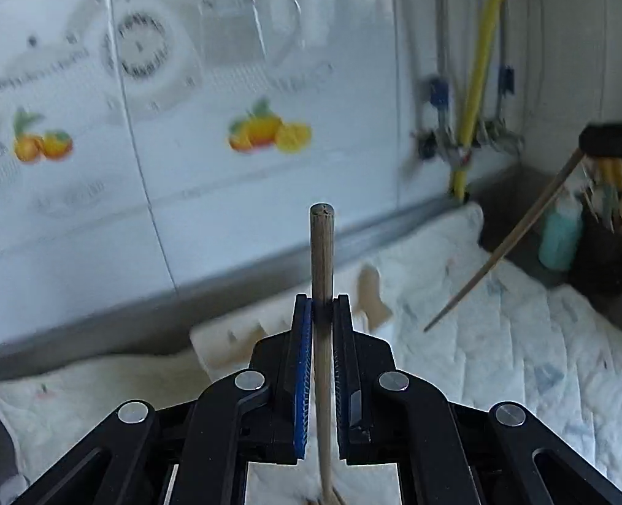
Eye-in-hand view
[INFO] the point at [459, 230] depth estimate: 58.9 cm
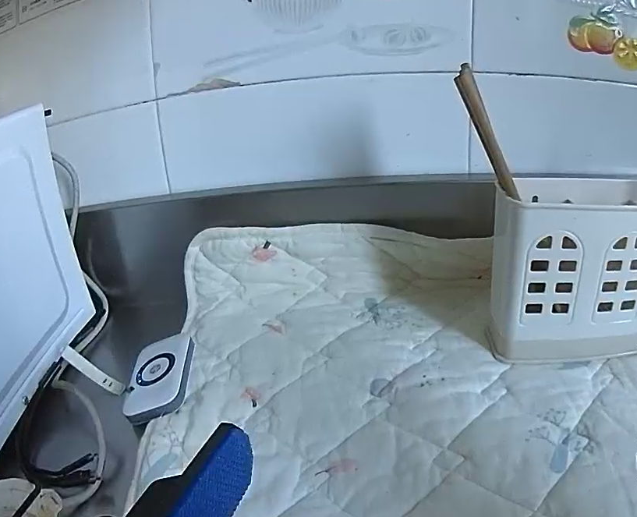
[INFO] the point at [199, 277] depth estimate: 51.6 cm
